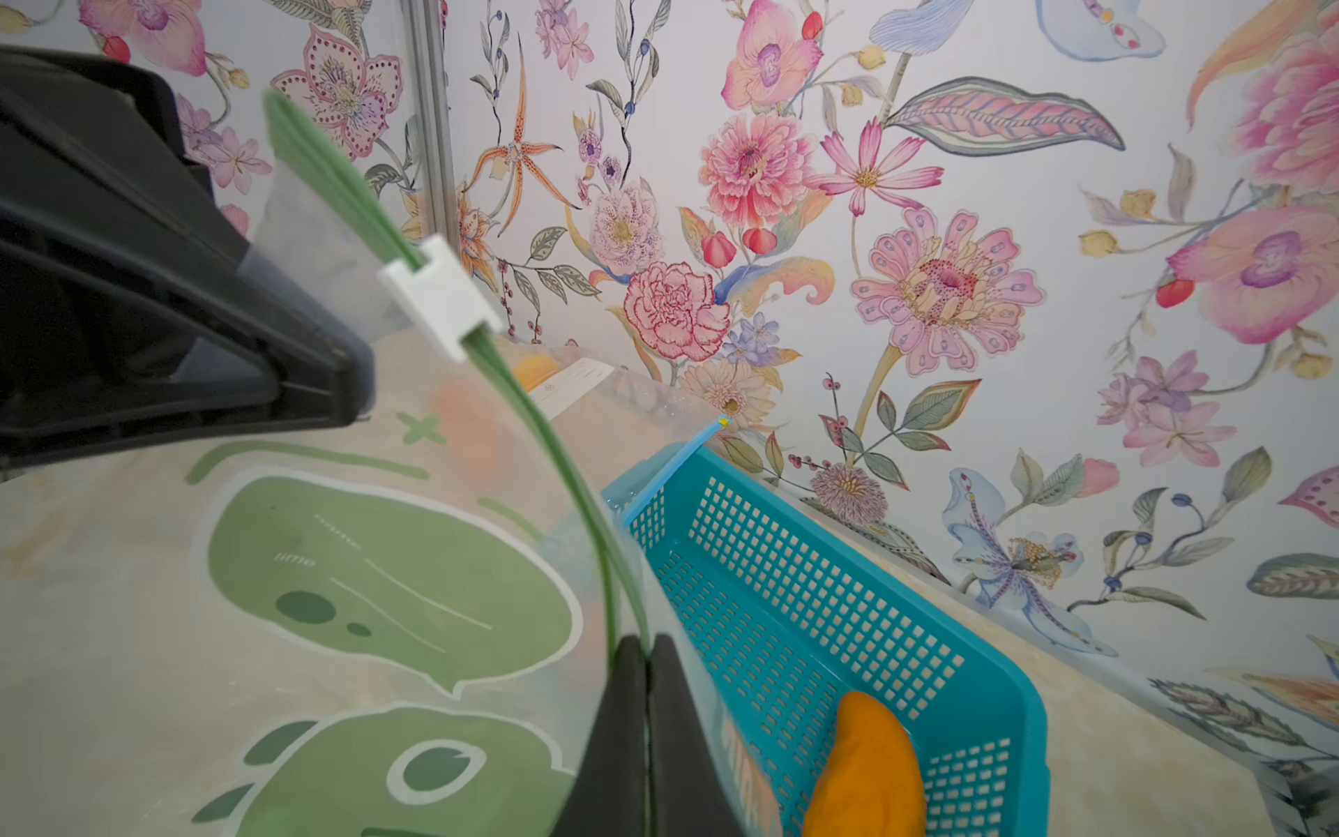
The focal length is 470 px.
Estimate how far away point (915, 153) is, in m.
0.412
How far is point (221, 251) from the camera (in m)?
0.085
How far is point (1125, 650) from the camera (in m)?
0.491
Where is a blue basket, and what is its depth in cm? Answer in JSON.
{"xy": [806, 629], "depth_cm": 45.1}
